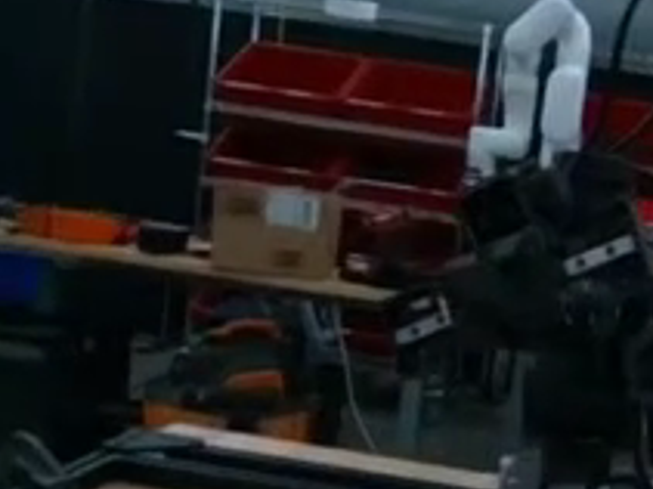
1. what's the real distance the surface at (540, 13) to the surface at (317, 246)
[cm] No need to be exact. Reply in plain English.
Taking depth into account, the surface at (540, 13) and the surface at (317, 246) are 88 cm apart.
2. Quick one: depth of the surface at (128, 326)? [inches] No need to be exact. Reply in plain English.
From the lens, the surface at (128, 326) is about 131 in away.
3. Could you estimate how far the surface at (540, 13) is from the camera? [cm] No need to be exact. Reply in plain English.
From where the picture was taken, the surface at (540, 13) is about 269 cm away.
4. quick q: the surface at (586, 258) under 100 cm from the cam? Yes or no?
Yes.
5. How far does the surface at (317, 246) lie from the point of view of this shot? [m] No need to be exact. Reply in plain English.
The camera is separated from the surface at (317, 246) by 2.92 m.
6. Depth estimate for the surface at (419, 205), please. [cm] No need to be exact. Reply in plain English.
The z-distance from the camera to the surface at (419, 205) is 372 cm.
